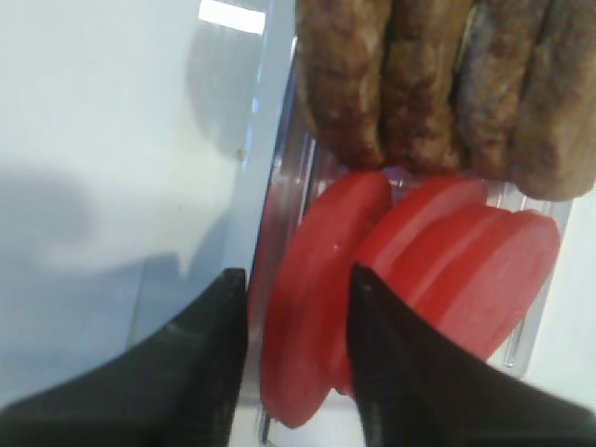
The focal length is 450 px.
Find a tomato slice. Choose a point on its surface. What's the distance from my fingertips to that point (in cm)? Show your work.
Where the fingertips would meet: at (298, 302), depth ≈ 12.2 cm
Tomato slice: at (342, 216), depth ≈ 12.1 cm
Ahead = object depth - fingertip depth = 12.1 - 12.2 = -0.1 cm
Right of the fingertips ≈ 1.2 cm
Down from the fingertips ≈ -2.3 cm
Distance = √(ahead² + right² + down²) = √((-0.1)² + 1.2² + (-2.3)²) = 2.6 cm
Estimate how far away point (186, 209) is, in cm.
16.3
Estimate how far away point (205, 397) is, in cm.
7.4
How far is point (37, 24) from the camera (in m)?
0.14
